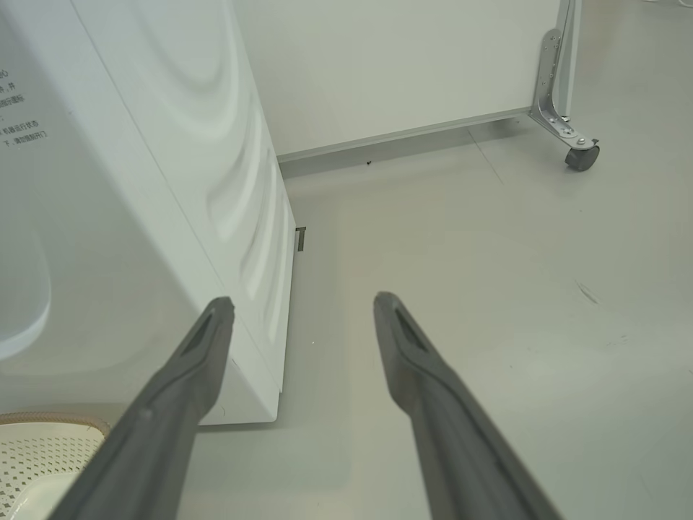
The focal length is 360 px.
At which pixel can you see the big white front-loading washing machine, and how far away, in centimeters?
(133, 188), 22.1 centimeters

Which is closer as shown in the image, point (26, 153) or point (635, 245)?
point (26, 153)

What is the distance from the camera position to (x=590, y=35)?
1361mm

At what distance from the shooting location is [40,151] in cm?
18.6

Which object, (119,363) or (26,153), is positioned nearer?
(26,153)

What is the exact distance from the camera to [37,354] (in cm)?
33.2

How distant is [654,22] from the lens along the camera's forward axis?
53.85 inches

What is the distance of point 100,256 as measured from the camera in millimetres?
244

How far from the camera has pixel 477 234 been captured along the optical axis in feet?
2.272

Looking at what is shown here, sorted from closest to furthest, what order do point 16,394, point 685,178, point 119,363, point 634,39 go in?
point 119,363
point 16,394
point 685,178
point 634,39

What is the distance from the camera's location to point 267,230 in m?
0.531

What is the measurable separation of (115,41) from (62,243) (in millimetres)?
143

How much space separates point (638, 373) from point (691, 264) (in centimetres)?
23.3

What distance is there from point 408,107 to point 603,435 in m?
0.699

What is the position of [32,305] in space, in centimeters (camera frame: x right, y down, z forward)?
(-29.8, 4.4, 30.4)

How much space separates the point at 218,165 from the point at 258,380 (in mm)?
245

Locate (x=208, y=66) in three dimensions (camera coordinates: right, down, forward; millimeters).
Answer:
(-151, -213, 376)

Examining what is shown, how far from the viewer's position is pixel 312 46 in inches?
28.37
